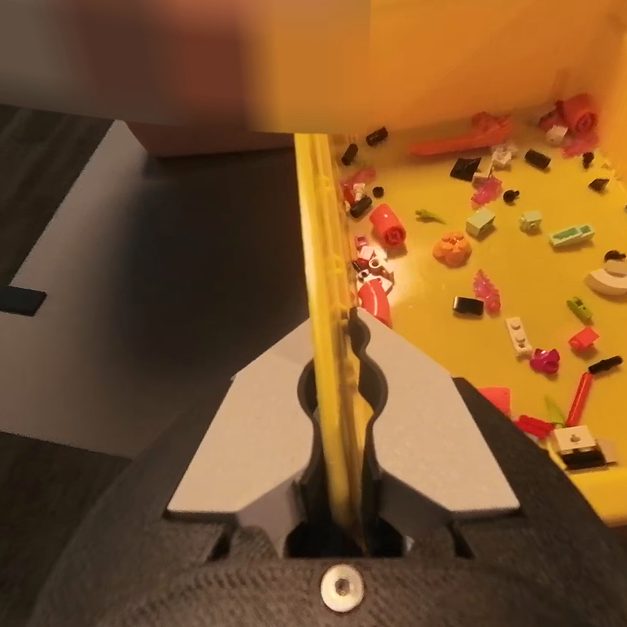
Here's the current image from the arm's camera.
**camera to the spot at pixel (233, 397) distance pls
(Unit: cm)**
Close to 9.0 centimeters.

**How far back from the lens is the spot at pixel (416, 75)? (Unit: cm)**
26.3 centimeters, roughly.

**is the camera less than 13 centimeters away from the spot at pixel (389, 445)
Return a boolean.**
true

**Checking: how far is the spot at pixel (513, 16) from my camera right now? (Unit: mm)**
235 millimeters.

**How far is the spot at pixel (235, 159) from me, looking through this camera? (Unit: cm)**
Maybe 32.3 centimeters.

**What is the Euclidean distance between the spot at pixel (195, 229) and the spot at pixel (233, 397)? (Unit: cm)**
That's roughly 23.0 centimeters.

